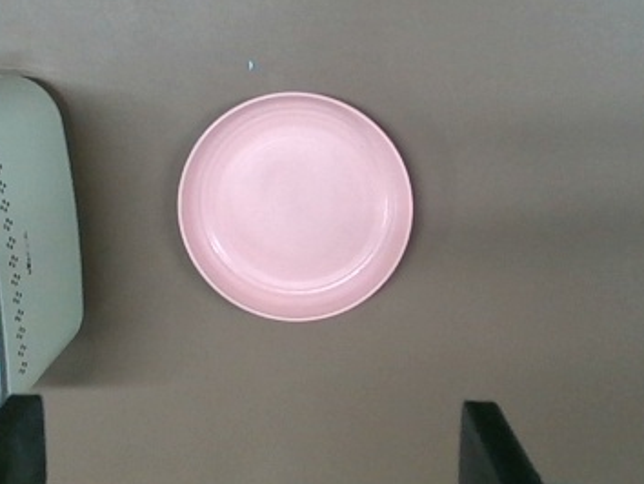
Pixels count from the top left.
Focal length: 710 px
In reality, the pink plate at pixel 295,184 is 19.9cm wide.
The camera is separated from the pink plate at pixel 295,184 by 61.5cm.
